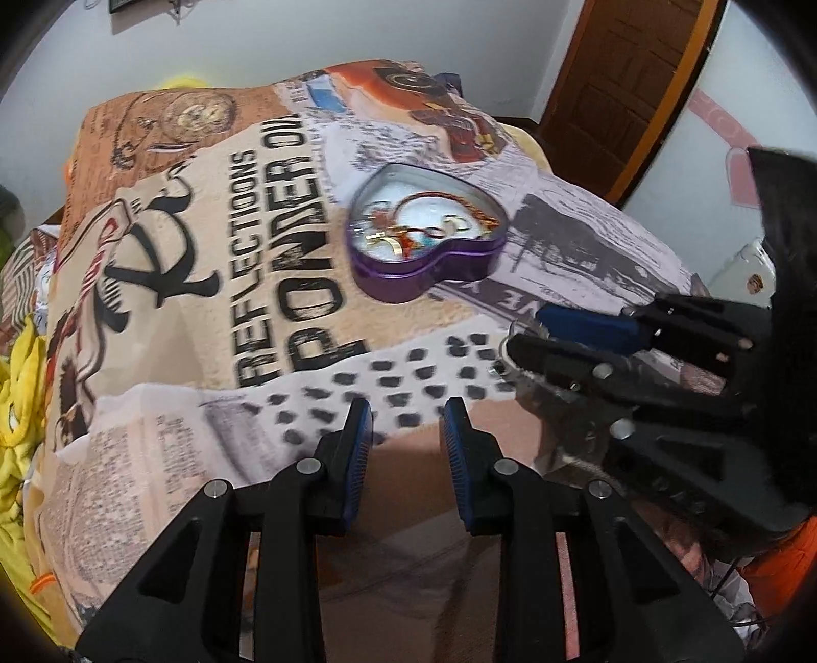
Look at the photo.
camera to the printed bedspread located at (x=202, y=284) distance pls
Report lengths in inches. Close to 6.4 in.
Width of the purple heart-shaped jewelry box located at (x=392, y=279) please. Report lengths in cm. Somewhere near 9.3 cm.
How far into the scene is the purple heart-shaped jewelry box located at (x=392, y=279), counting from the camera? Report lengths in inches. Roughly 6.5 in from the viewpoint.
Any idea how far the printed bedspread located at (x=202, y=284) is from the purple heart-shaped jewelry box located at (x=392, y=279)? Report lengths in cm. ~12.0 cm
